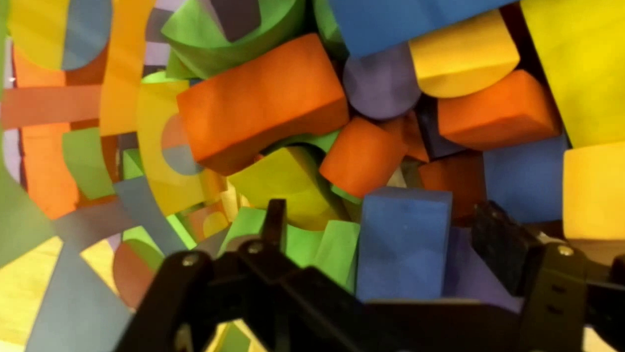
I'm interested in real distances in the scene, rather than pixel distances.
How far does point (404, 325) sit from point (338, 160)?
4.25 inches

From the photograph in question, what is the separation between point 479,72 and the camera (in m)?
0.148

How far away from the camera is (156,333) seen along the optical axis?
0.264 feet

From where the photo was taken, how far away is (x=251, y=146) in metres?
0.189

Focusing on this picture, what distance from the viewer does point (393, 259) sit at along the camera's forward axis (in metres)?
0.162

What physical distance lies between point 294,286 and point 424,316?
0.107ft

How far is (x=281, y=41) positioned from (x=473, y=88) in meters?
0.092

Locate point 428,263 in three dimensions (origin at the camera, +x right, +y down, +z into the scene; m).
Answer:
(0.050, 0.038, 0.157)

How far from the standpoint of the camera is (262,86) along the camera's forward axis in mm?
178

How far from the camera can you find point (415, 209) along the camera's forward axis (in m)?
0.159

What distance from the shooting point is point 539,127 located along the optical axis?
0.498 ft

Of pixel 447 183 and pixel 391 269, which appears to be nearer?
pixel 391 269

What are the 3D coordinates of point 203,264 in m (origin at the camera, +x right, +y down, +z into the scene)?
(-0.032, 0.026, 0.106)

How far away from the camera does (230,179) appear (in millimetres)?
206

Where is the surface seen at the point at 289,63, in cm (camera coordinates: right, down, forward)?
(-1.1, -5.4, 17.3)

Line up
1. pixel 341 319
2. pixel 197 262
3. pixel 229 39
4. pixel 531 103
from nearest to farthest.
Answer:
pixel 341 319 → pixel 197 262 → pixel 531 103 → pixel 229 39

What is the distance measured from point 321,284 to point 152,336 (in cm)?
4.0

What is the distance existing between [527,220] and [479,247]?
0.092ft

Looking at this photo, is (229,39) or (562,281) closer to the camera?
(562,281)

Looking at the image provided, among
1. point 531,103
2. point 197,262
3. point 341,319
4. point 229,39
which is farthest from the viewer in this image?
point 229,39

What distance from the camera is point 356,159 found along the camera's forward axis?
0.181 metres

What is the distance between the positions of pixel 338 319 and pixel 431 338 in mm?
22
